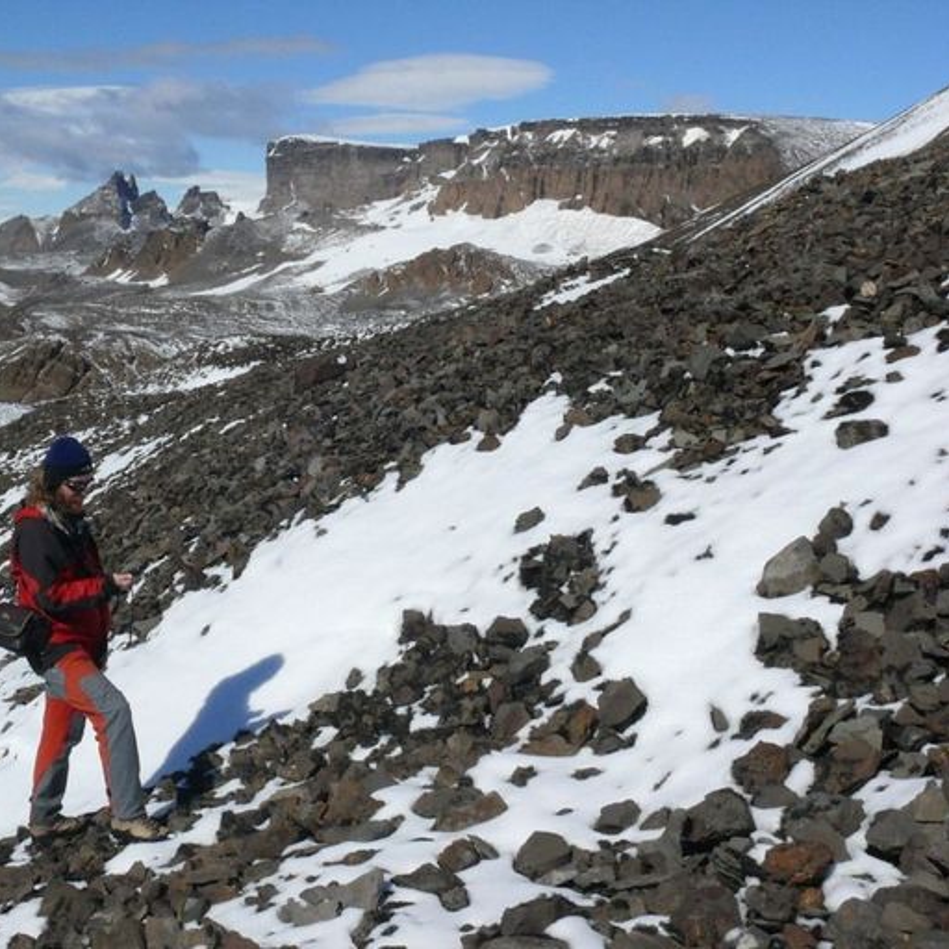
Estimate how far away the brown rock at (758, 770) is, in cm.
574.6
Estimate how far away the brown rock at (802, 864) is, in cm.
493.8
